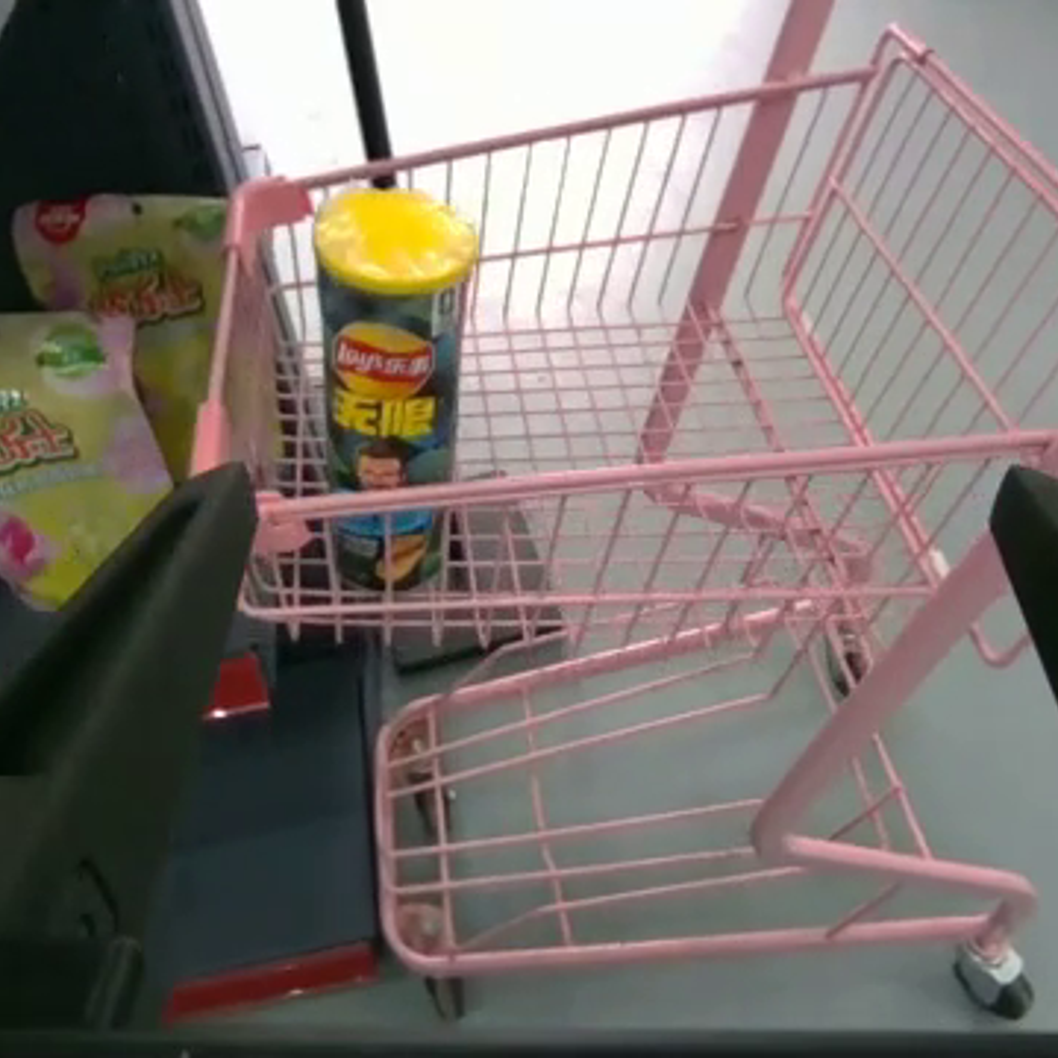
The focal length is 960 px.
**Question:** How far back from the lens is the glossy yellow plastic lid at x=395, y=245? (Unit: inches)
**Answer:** 15.5 inches

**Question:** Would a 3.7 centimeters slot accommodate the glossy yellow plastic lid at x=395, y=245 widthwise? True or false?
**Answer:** false

